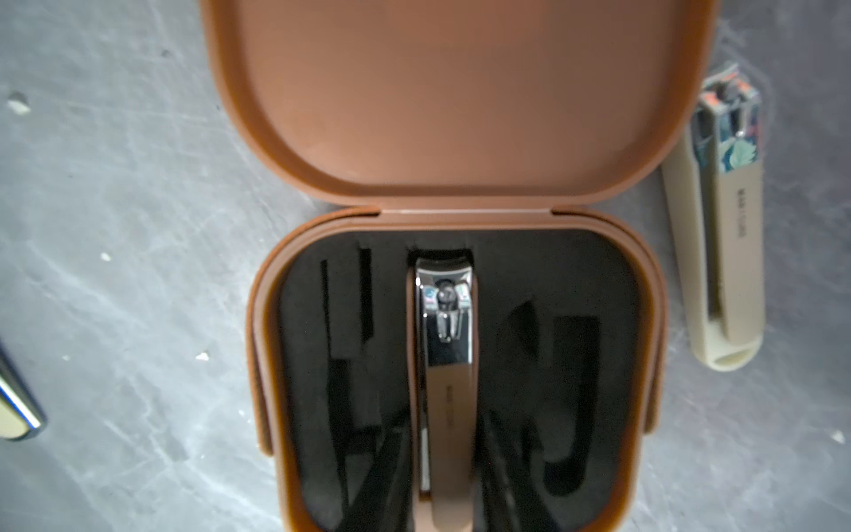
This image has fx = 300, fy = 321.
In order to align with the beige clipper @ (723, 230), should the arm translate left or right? Right
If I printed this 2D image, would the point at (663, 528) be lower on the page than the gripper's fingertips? Yep
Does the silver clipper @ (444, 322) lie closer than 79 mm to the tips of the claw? Yep
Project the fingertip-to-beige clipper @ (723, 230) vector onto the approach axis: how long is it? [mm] About 8 mm
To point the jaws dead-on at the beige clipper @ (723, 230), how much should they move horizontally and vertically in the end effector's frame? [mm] Right by 73 mm / up by 61 mm
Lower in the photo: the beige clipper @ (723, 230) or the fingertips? The fingertips
